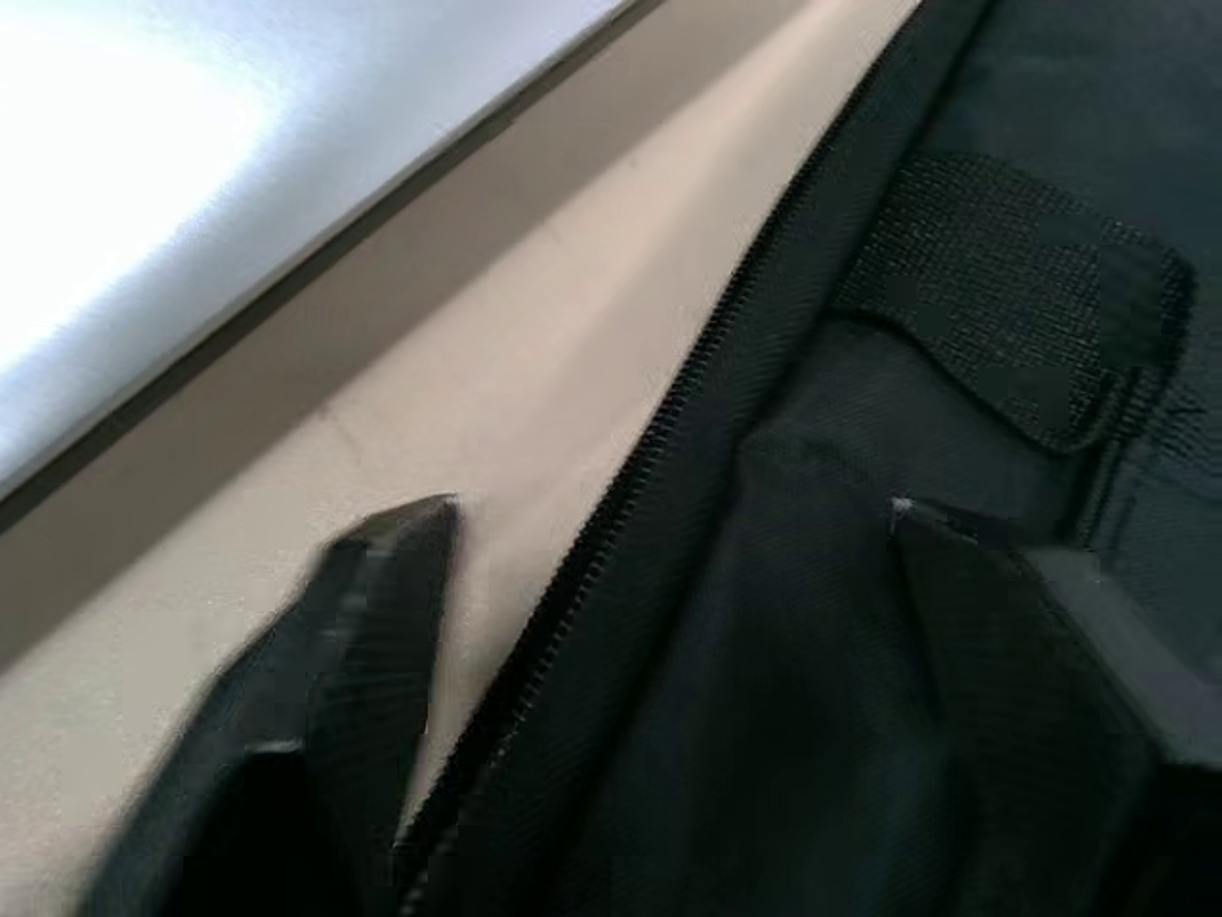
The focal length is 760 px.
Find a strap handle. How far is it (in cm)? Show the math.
Pixel: (1032, 287)
Opposite edges: (878, 220), (1161, 382)
Size in pixels = sqrt((1161 - 878)^2 + (382 - 220)^2) = 326 px
True size ≈ 5.2 cm
Depth = focal length * true size / size in pixels = 760 * 5.2 / 326 = 12.1 cm
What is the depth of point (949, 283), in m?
0.125
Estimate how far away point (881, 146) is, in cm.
13.3
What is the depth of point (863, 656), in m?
0.100
